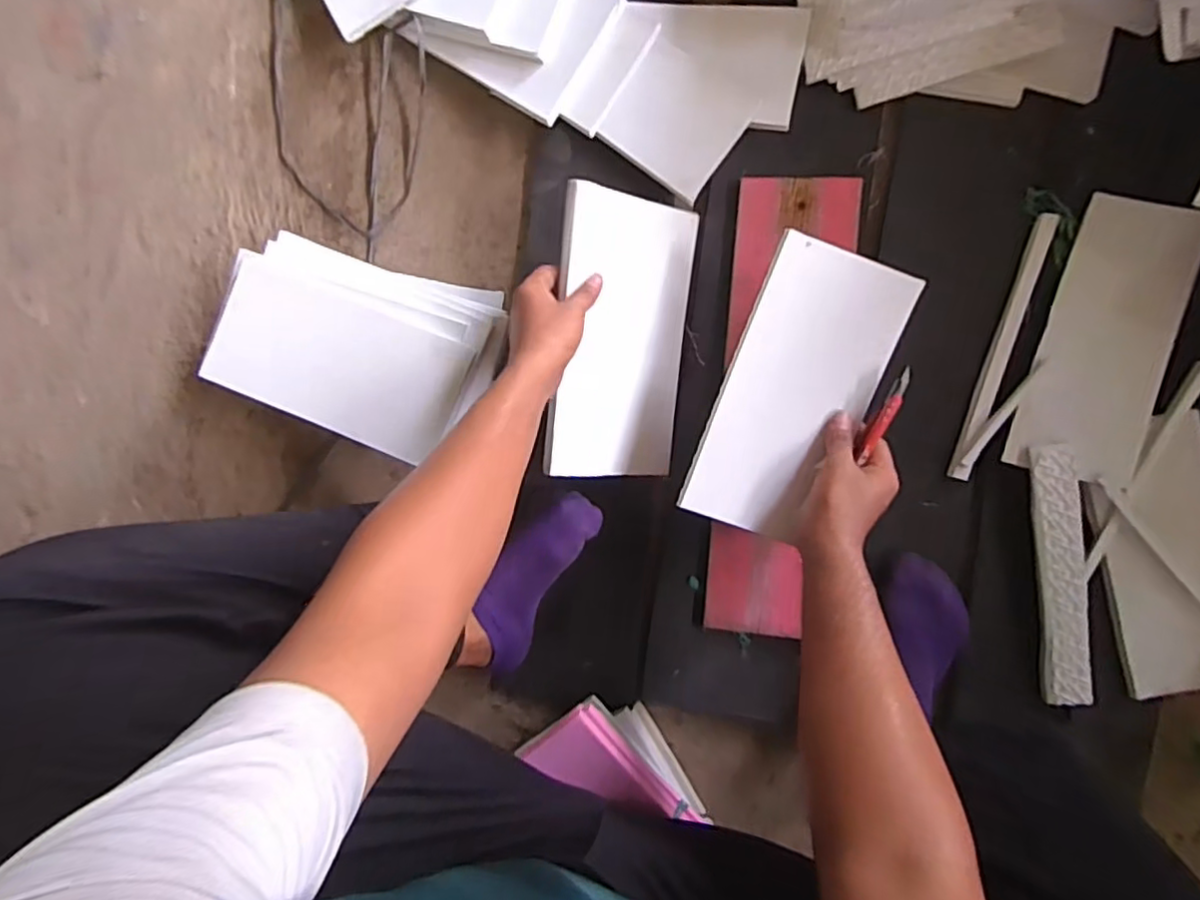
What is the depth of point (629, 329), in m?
0.660
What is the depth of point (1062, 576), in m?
0.656
